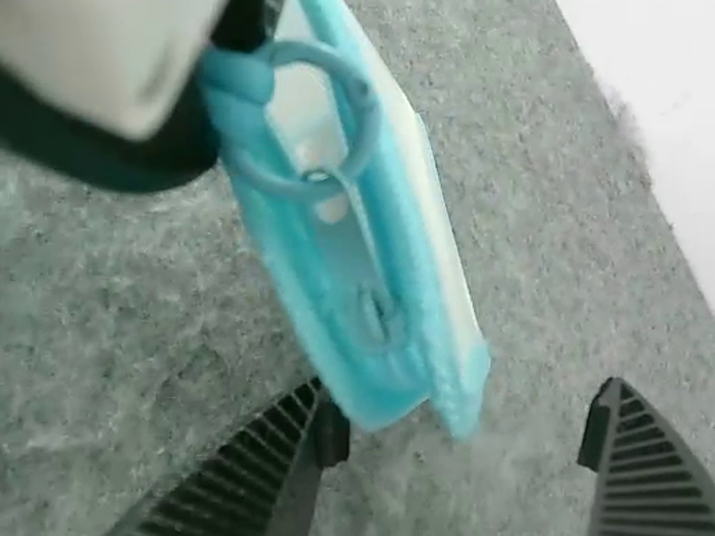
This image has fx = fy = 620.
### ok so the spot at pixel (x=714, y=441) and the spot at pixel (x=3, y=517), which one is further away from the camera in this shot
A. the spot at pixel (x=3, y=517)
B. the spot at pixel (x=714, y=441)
B

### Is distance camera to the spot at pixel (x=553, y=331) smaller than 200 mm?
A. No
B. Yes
A

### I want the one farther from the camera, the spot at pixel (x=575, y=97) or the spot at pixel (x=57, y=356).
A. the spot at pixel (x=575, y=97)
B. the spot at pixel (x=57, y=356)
A

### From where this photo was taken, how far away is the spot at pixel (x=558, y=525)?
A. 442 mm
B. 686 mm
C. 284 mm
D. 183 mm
C

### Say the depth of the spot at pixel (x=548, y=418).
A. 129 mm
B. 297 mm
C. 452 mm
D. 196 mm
B

